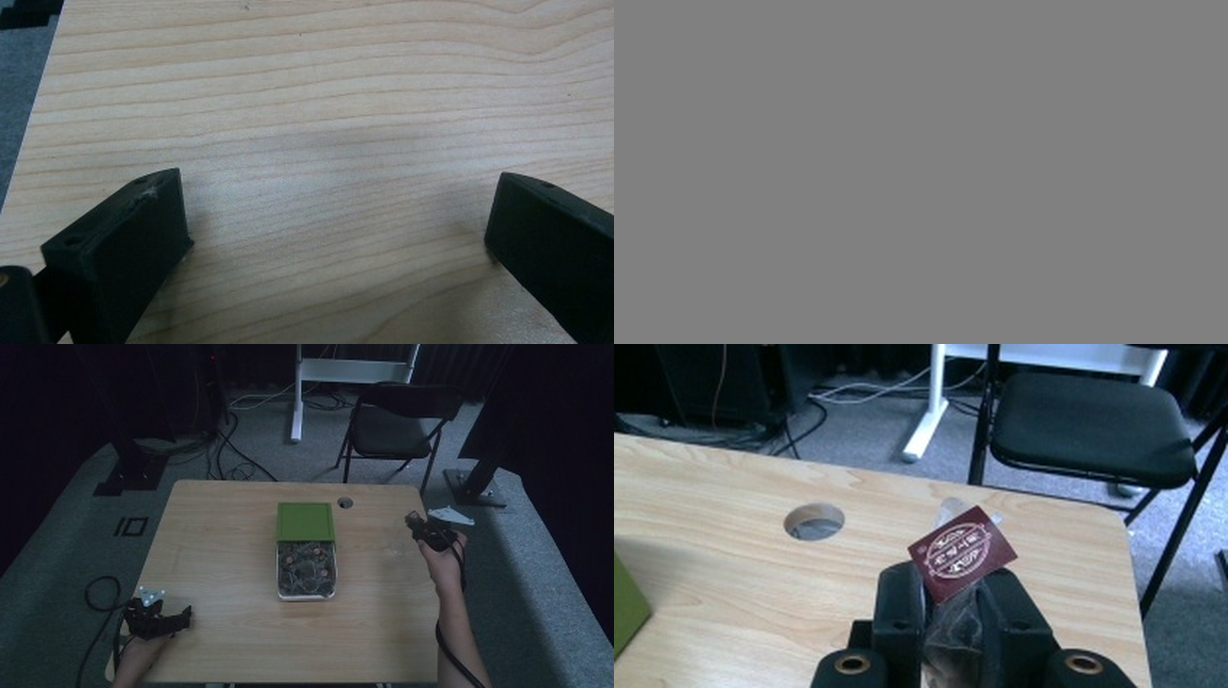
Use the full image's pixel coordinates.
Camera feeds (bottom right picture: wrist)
Any idea how wide the maroon square label at (963, 553) is? Maybe 2.0 centimeters.
I'd like the distance from the camera to the maroon square label at (963, 553). About 9.7 centimeters.
